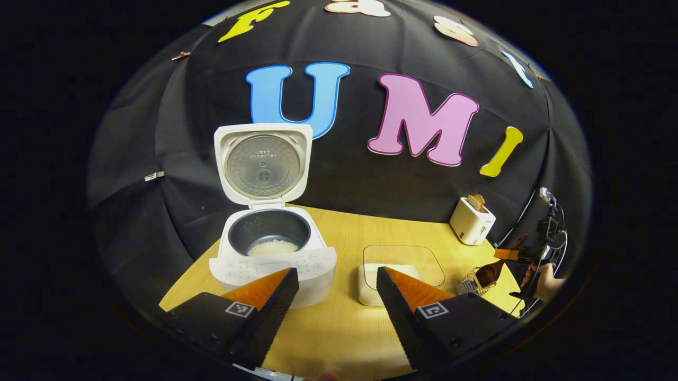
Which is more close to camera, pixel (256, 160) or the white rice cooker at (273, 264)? white rice cooker at (273, 264)
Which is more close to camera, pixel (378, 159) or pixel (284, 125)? pixel (284, 125)
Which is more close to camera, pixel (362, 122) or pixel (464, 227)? pixel (362, 122)
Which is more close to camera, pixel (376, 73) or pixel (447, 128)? pixel (376, 73)
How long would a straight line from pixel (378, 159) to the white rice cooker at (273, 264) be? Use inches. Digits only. 19
